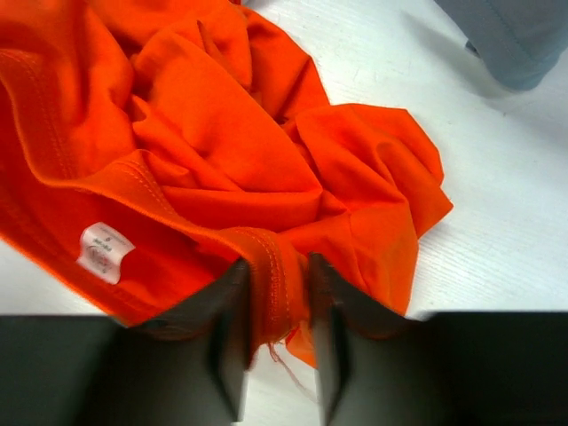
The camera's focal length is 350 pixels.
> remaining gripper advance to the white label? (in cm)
1.3
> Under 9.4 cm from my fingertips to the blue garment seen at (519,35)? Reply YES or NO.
NO
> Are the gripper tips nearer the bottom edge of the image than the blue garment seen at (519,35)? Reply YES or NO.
YES
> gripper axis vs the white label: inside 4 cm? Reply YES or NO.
NO
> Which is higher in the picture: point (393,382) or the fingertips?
the fingertips
